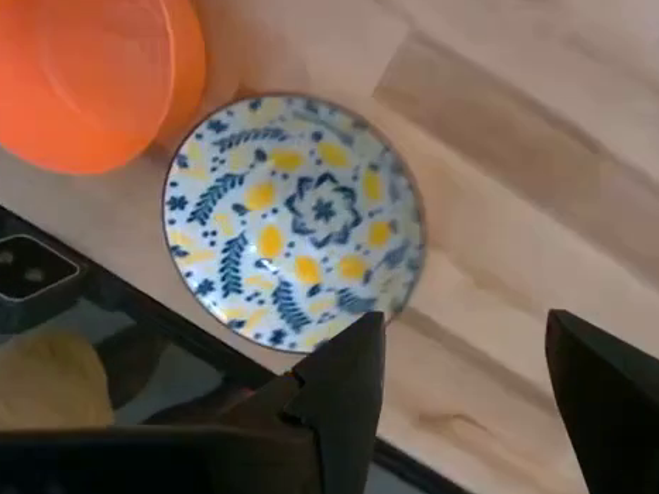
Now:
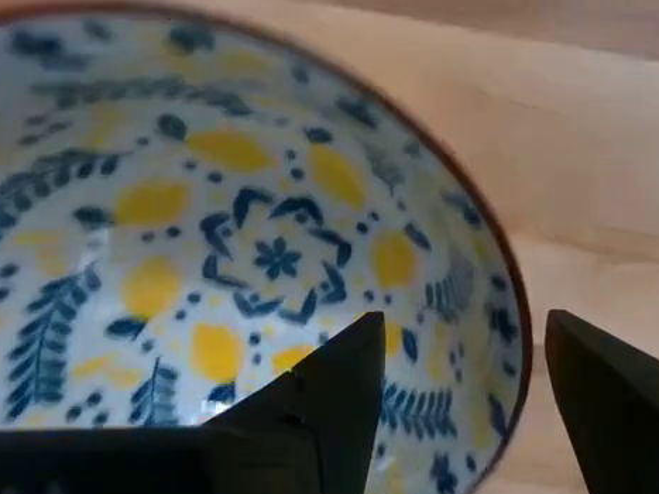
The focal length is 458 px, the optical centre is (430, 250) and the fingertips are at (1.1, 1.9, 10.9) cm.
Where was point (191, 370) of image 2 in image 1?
[255, 244]
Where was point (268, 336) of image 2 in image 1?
[298, 246]
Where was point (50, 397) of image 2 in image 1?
[202, 221]
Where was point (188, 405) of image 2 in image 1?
[246, 259]
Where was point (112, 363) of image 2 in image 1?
[226, 221]
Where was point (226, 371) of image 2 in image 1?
[270, 253]
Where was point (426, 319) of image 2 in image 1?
[381, 265]
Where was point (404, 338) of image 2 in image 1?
[366, 273]
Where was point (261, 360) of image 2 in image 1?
[290, 256]
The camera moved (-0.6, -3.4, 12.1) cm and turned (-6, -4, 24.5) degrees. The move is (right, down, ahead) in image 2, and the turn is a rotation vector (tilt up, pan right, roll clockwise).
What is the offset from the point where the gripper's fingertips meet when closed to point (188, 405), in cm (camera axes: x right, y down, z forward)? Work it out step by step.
Same point in image 1: (246, 259)
Lens distortion: small
Without the rotation = (246, 259) rotated by (6, 4, -24.5) degrees = (292, 280)
Parallax in y = 280 - 405 = -125 px
Pixels from centre = 280 - 250 = 30 px
Depth = (focal length · move down - pixels from centre · move ahead) / parallax = (458 · (-3.4) - 30 · 12.1) / (-125) = (-1557.2 - 363) / (-125) = -1920.2 / (-125) = 15.4 cm
Right of the camera = (x - centre x) · depth / focal length = (188 - 430) · 15.4 / 458 = -8.1 cm
Down from the camera = (y - centre y) · depth / focal length = (405 - 250) · 15.4 / 458 = 5.2 cm
Offset = (right, down, depth) - fingertips = (-8.1, 5.2, 15.4) - (1.1, 1.9, 10.9) = (-9.2, 3.3, 4.5) cm
If I closed now, would that point be between the fingertips? no
